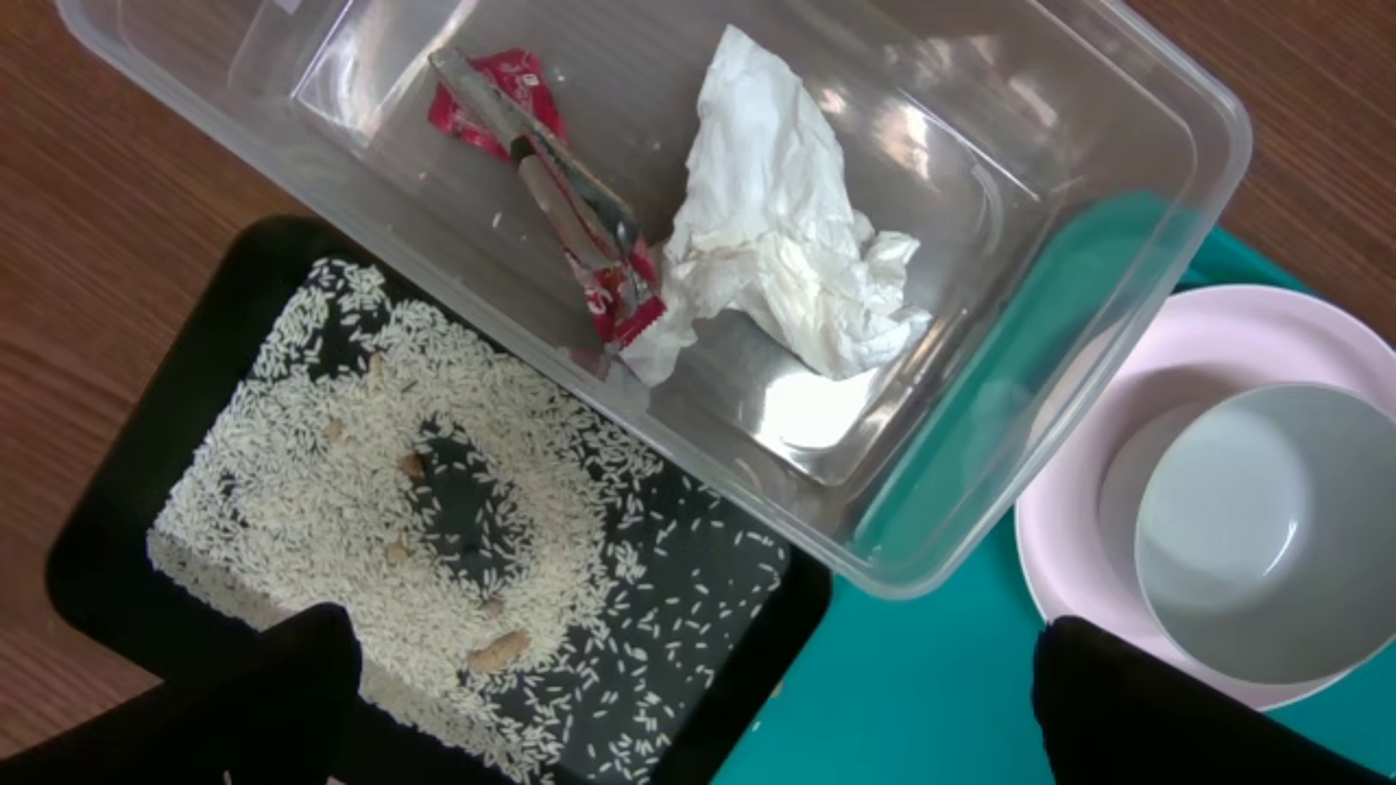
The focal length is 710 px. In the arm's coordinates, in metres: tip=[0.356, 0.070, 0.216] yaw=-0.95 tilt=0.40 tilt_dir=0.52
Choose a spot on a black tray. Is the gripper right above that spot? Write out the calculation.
Black tray: pixel (118, 600)
Where the gripper would land: (678, 443)
Error right in the image ≈ -0.237 m
Error up in the image ≈ -0.067 m
Image right, in the arm's axes = (cos(yaw), sin(yaw)) = (cos(-0.95), sin(-0.95)) = (0.582, -0.813)
Image up, in the arm's axes = (-sin(yaw), cos(yaw)) = (0.813, 0.582)
Move = error right × image right + error up × image up = -0.237 × (0.582, -0.813) + (-0.067) × (0.813, 0.582) = (-0.192, 0.154) m
Goal = tip + move = (0.356, 0.070) + (-0.192, 0.154) = (0.164, 0.224) m
Distance to move = √((-0.192)² + 0.154²) = 0.246 m
Lined up (within 0.02 m)? 0.246 ≥ 0.02, so no
